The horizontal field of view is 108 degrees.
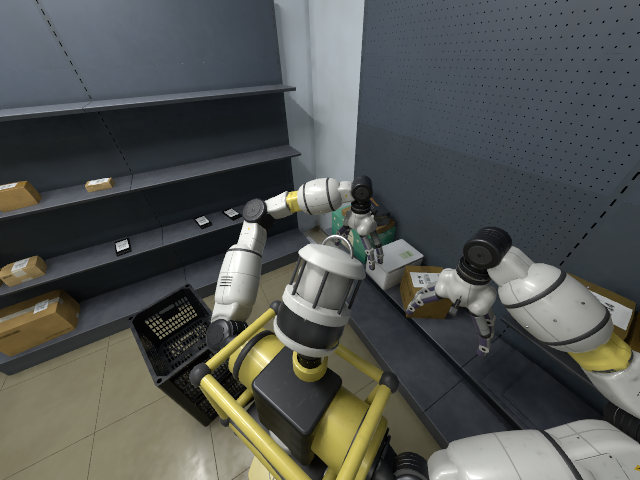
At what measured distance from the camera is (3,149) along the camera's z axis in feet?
4.33

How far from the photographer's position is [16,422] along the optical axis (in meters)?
1.43

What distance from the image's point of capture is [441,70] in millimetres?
956

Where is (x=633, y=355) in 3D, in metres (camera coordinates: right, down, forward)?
(0.622, 0.229, 0.466)

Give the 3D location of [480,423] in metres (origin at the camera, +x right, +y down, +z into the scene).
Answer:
(0.850, 0.972, 1.243)

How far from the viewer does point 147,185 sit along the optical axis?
1517 millimetres

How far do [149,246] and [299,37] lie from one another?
194.7 cm

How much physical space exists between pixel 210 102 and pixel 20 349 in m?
2.15

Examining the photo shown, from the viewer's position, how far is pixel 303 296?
1.757ft

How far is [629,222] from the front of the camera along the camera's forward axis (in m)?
0.66

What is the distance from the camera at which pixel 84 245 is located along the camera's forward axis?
5.765ft

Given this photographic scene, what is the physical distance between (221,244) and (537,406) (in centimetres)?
237.1

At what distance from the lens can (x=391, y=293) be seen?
134.7 cm

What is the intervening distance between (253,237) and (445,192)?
3.002ft

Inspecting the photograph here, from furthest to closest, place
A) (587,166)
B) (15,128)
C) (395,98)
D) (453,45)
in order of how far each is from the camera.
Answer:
1. (15,128)
2. (395,98)
3. (453,45)
4. (587,166)

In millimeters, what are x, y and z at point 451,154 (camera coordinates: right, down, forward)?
(580, -377, 1035)

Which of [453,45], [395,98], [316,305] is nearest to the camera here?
[316,305]

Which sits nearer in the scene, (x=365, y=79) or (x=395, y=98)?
(x=395, y=98)

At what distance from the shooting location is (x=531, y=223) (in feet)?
2.95

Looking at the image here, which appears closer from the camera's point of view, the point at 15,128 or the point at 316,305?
the point at 316,305

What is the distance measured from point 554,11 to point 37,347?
3.14 meters

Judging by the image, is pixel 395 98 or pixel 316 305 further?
pixel 395 98

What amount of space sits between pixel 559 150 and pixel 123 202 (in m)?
2.42
